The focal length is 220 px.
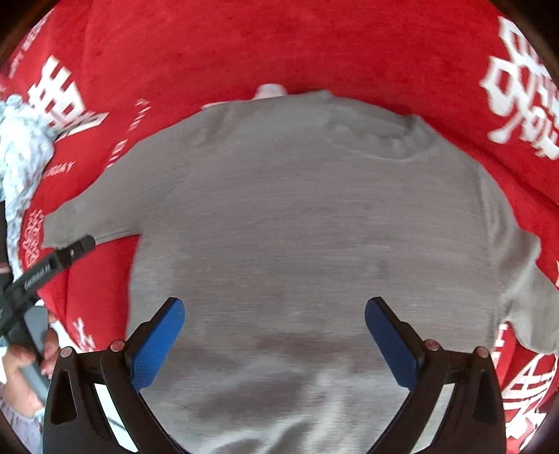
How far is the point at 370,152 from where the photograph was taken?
0.655ft

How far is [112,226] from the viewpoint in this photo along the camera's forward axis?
0.781ft

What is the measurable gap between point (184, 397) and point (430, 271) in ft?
0.901

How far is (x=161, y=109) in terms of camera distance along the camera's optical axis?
0.280 m

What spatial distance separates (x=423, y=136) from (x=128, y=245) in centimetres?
39.8

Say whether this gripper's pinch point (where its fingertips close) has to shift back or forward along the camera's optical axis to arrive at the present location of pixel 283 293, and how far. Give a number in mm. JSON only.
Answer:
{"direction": "forward", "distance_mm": 48}

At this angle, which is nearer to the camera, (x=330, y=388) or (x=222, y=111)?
(x=330, y=388)

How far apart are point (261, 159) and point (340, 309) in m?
0.162

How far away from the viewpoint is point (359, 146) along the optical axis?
0.202 meters

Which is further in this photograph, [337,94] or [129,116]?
[129,116]

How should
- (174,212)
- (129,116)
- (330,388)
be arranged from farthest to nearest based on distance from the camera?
(129,116) → (174,212) → (330,388)

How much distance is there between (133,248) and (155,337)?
201 millimetres

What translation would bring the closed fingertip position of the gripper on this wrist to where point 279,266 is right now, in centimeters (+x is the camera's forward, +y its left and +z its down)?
(5.3, -0.2, -1.0)

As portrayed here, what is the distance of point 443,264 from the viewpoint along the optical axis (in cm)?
16.4

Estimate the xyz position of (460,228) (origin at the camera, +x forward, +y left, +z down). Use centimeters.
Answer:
(16.8, -20.0, -0.7)

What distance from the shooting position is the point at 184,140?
0.232 meters

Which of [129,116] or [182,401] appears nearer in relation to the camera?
[182,401]

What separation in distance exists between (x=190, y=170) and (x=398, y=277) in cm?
23.8

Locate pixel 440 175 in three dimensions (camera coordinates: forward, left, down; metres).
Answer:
(0.185, -0.188, -0.068)

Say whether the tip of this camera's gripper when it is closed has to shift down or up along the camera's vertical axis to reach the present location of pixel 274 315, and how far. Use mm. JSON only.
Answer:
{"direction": "down", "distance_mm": 31}

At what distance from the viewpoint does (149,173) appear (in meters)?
0.236

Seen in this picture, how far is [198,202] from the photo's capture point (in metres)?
0.207

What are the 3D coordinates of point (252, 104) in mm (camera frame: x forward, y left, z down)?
(229, 29, -161)

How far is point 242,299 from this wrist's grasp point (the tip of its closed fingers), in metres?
0.061

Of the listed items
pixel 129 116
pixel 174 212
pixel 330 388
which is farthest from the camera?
pixel 129 116

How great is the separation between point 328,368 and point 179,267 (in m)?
0.167

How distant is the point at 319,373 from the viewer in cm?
15.4
